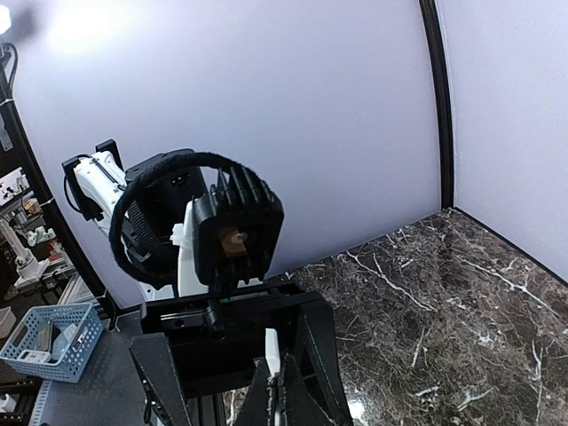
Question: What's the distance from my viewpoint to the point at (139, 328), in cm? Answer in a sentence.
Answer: From the lens, the point at (139, 328) is about 66.3cm away.

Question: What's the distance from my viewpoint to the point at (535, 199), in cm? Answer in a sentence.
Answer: From the lens, the point at (535, 199) is about 49.9cm away.

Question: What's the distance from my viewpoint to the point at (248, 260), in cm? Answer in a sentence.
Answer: From the lens, the point at (248, 260) is about 14.9cm away.

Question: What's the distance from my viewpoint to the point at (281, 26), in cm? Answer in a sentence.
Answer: From the lens, the point at (281, 26) is about 55.4cm away.

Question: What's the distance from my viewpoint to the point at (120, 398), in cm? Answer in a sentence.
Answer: From the lens, the point at (120, 398) is about 48.2cm away.

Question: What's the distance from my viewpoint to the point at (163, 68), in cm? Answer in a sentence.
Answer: From the lens, the point at (163, 68) is about 53.7cm away.

